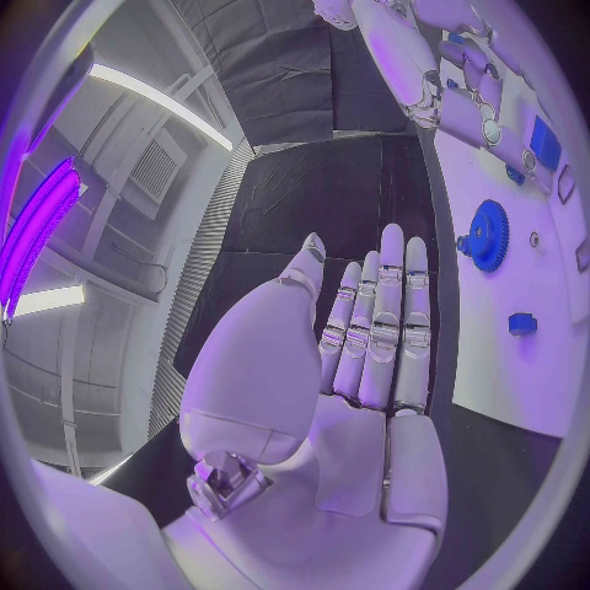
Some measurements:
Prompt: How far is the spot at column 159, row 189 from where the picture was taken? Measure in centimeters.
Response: That's 132.0 centimeters.

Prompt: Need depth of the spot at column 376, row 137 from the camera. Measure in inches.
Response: 33.5 inches or so.

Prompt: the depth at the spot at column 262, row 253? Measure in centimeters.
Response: Roughly 93.7 centimeters.

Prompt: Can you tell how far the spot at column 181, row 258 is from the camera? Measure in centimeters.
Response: I'd say 132.1 centimeters.

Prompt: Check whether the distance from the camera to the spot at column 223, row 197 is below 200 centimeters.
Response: yes

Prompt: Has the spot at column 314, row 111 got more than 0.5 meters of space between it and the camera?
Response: yes

